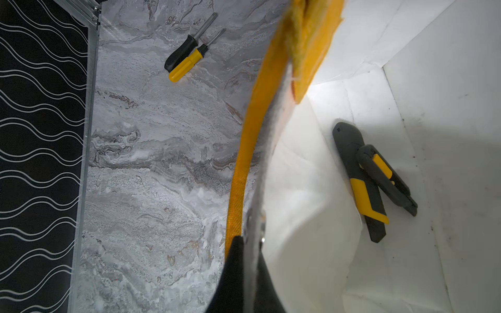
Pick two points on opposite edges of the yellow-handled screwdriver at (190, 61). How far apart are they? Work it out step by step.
Actual span ~ 14.0 cm
Edges: (170, 80), (225, 29)
Apparent span = sqrt((225 - 170)**2 + (80 - 29)**2) = 75 px
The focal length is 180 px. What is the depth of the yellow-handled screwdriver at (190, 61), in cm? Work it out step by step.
Depth = focal length * actual span / apparent span = 180 * 14.0 / 75 = 33.6 cm
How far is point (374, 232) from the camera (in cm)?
24.9
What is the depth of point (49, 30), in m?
0.369
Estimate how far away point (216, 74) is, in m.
0.331
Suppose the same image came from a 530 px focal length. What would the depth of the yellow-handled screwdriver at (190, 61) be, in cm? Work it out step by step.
Depth = focal length * actual span / apparent span = 530 * 14.0 / 75 = 98.9 cm
